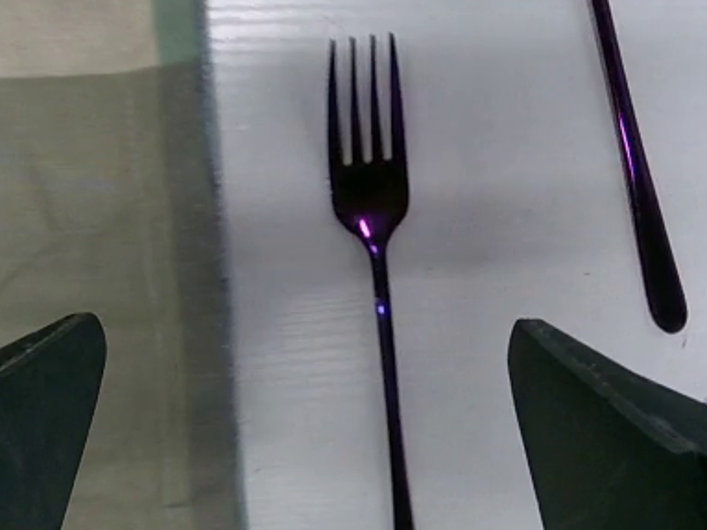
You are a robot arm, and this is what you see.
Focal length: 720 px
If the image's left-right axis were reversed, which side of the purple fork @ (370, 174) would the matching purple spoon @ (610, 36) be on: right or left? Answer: left
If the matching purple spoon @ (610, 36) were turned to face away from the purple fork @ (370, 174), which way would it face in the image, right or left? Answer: right
